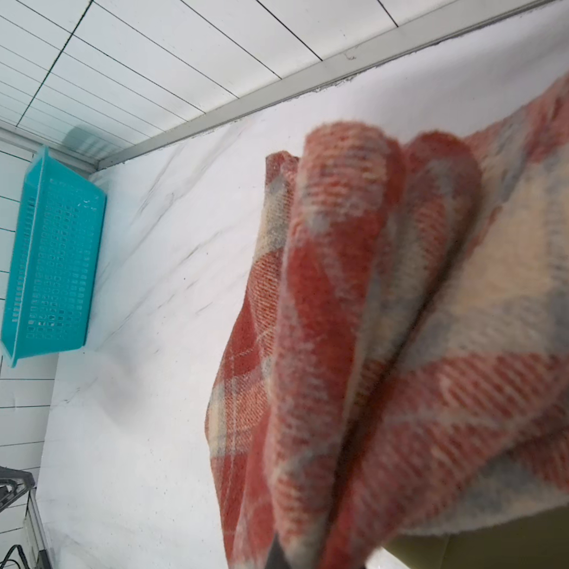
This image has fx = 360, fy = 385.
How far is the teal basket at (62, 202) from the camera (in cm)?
57.4
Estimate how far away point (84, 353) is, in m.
0.663
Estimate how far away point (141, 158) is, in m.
0.565
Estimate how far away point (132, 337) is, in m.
0.508
